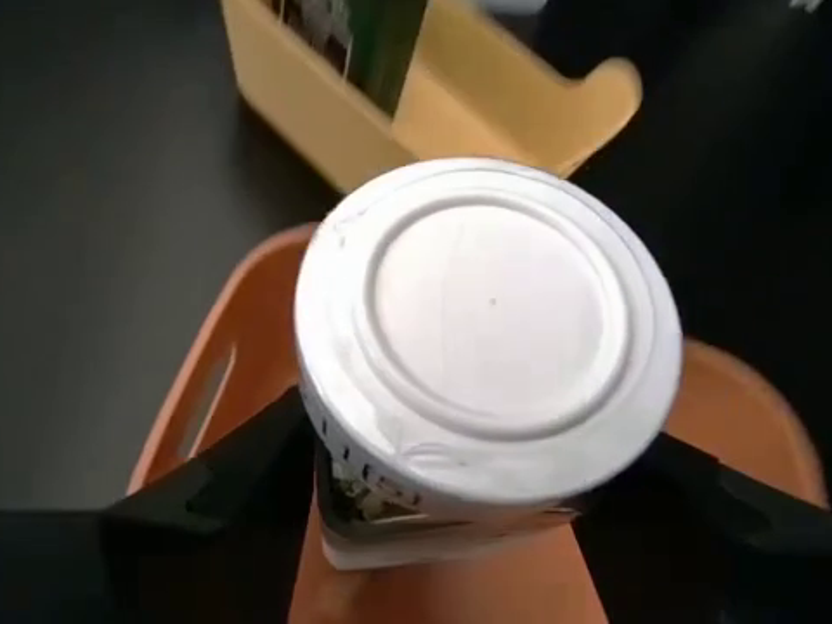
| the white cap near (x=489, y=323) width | 4.7 cm |
